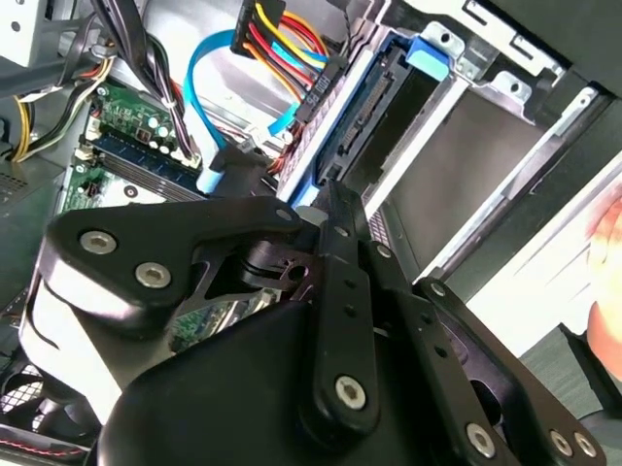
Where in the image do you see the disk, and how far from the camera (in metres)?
(374,108), 0.166 metres

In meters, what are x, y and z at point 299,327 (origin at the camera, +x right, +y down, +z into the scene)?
(-0.002, 0.021, 0.081)

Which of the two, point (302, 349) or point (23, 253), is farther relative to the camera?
point (23, 253)

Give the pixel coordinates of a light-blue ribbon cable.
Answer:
(199, 108)

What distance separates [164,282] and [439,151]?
255 mm

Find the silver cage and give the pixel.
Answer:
[505,97]

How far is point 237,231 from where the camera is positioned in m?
0.096

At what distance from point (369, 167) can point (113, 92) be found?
226 mm

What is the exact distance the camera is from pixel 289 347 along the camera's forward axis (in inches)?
2.97

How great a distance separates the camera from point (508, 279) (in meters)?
0.401

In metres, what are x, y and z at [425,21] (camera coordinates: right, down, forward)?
(0.043, -0.079, 0.143)

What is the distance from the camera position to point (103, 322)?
6.7cm

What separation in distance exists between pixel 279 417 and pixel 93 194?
32.6 centimetres

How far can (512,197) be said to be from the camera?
0.166 metres

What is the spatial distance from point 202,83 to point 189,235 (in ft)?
0.836

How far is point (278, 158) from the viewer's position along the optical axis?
264 mm

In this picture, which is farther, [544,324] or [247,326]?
[544,324]

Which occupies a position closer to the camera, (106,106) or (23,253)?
(106,106)

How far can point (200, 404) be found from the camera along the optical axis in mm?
58

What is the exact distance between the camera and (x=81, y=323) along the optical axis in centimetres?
6.6
